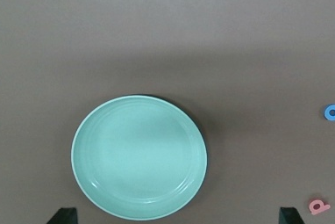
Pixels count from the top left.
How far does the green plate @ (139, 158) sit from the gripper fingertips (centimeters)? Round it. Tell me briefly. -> approx 36 centimeters
